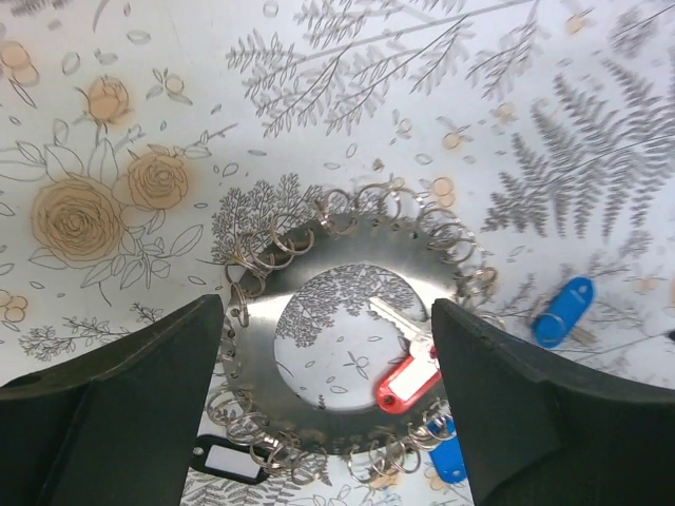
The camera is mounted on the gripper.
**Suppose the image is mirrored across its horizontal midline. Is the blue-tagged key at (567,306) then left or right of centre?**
Right

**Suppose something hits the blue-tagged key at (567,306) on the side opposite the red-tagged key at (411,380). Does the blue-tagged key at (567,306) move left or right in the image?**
Left

